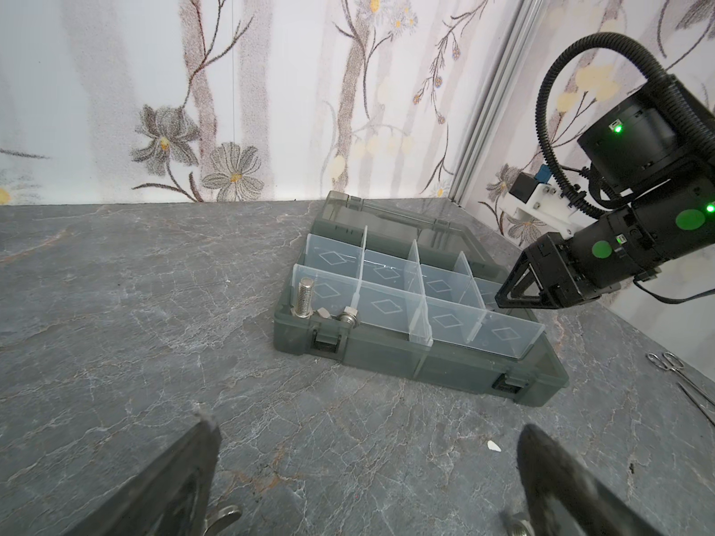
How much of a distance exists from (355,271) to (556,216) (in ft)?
0.766

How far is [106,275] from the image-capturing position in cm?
31.7

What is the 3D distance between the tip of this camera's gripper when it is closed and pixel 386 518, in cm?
16.1

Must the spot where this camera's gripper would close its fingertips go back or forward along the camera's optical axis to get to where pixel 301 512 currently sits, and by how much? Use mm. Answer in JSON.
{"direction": "forward", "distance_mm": 105}

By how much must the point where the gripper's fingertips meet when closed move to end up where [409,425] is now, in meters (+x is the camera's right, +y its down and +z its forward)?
(0.044, 0.081, 0.169)

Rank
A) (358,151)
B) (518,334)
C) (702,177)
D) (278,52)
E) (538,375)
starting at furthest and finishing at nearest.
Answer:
(358,151) > (278,52) > (518,334) > (538,375) > (702,177)

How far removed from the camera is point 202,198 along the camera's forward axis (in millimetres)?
510

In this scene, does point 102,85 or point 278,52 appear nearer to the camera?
point 102,85

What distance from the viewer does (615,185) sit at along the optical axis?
0.219 meters

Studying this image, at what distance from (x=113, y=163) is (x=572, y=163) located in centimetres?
82.1

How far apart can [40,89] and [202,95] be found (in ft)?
0.564

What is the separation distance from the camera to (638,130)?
201 mm

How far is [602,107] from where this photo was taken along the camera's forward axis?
56.7 centimetres

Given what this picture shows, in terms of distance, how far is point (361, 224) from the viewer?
0.531 meters

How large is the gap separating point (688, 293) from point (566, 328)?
27.1 cm

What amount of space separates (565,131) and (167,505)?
801mm

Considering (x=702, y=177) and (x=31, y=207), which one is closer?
(x=702, y=177)

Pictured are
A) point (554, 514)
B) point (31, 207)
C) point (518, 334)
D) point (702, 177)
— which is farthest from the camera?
point (31, 207)

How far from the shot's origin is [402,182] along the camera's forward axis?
2.400ft

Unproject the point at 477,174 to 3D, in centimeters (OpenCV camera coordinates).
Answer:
(32.3, -23.7, 79.9)

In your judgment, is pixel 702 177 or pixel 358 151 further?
pixel 358 151

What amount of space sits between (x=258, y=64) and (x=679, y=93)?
49.0cm

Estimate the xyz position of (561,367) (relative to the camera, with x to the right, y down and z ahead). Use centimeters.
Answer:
(20.3, 9.3, 29.6)

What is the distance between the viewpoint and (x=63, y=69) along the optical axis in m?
0.360

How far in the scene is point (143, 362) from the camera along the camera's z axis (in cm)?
25.4

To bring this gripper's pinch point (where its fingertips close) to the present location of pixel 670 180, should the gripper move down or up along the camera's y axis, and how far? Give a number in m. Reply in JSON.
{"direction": "up", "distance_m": 0.107}

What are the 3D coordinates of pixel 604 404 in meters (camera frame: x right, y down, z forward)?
(0.285, 0.147, 0.340)
